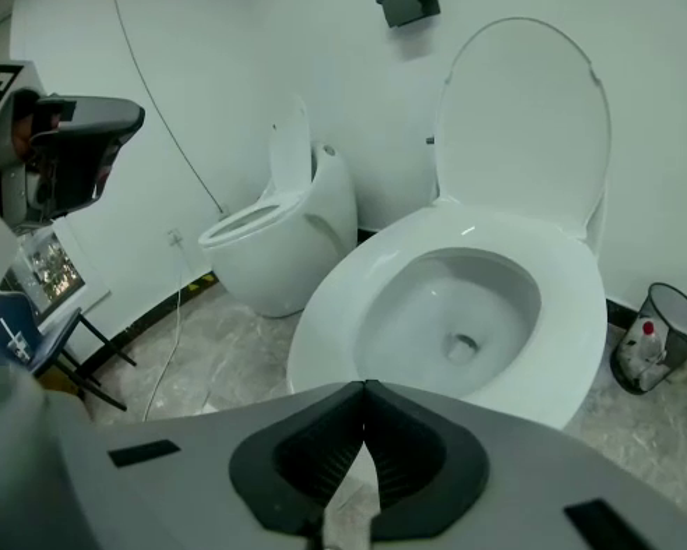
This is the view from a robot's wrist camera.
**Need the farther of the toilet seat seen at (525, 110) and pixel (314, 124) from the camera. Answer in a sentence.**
Given the toilet seat seen at (525, 110) and pixel (314, 124), the farther one from the lens is pixel (314, 124).

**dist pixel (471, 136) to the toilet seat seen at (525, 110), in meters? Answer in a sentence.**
The 3D distance between pixel (471, 136) and the toilet seat seen at (525, 110) comes to 0.119m.

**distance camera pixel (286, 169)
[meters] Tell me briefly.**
Along the camera's viewing axis, pixel (286, 169) is 0.839m out.

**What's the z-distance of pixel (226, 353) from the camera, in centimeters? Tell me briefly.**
From the viewpoint of this photo, pixel (226, 353) is 79.5cm away.

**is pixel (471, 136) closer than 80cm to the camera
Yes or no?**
yes

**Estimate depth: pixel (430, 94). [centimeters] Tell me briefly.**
The estimated depth of pixel (430, 94) from the camera is 57.1cm.

